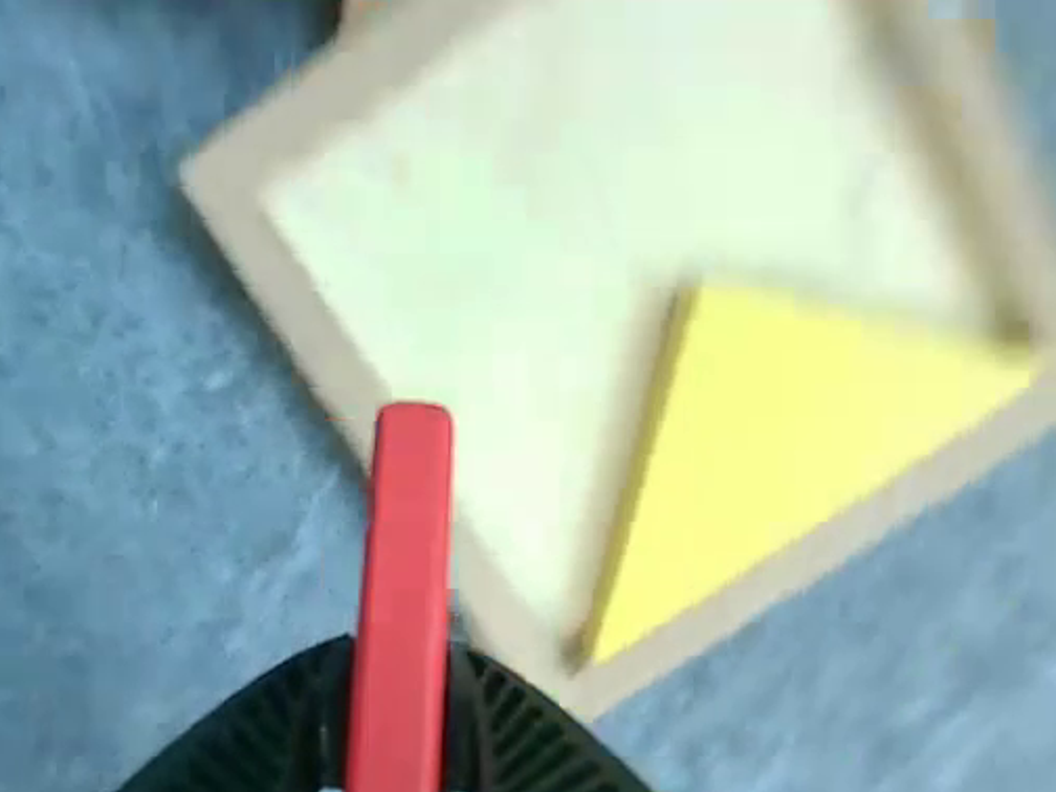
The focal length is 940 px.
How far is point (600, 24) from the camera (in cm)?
15.1
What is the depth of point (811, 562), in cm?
17.4
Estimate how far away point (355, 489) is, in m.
0.17
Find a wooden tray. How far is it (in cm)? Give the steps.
Location: (311, 300)
Edges: (345, 440), (990, 25)
Apparent span = √((990 − 345)² + (440 − 25)²) = 767 px
Physical span ≈ 12.9 cm
Depth = focal length × physical span ÷ apparent span = 940 × 12.9 ÷ 767 = 15.8 cm
